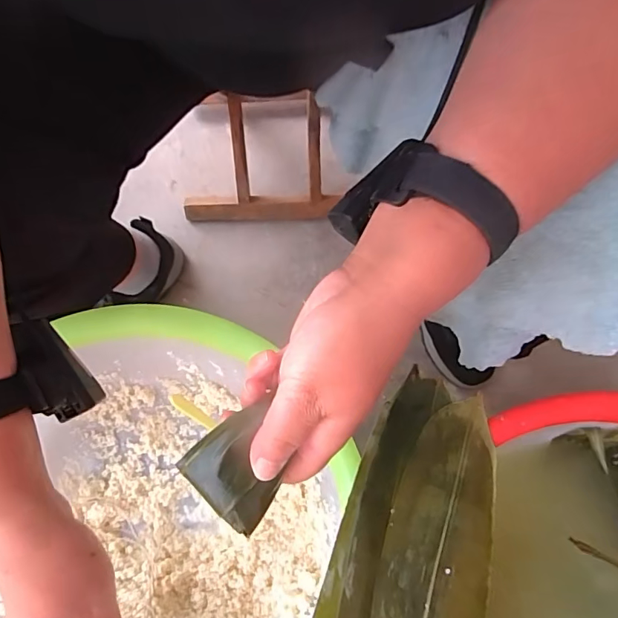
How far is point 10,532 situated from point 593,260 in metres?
0.367

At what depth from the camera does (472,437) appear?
0.358m

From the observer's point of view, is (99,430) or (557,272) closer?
(557,272)

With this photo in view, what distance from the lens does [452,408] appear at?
1.212 feet

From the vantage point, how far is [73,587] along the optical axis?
23.8cm

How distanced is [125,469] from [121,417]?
0.053 meters

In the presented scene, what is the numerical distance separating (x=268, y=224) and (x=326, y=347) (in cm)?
63.6

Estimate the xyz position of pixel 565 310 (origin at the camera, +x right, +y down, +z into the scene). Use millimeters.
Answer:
(170, 4, 321)

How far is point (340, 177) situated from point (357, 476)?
2.036 feet

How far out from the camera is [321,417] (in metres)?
0.234

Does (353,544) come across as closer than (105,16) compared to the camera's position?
No

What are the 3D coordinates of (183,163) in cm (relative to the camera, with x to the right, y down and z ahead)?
(-22.6, -24.8, 87.2)

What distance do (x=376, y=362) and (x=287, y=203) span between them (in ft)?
2.046

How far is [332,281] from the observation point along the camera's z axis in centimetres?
26.3

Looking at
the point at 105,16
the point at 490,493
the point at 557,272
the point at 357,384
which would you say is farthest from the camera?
the point at 490,493

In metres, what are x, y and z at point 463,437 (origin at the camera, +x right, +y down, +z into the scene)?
(0.121, 0.103, 0.359)

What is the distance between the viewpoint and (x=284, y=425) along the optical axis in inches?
9.23

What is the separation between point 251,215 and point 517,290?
57.8 cm

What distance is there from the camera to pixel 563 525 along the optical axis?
40.2cm

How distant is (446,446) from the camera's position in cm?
35.7

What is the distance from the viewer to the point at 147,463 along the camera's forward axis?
44.7 cm

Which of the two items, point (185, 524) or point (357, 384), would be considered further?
point (185, 524)

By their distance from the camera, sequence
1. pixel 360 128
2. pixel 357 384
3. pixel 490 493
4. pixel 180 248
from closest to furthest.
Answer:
pixel 357 384 < pixel 490 493 < pixel 360 128 < pixel 180 248
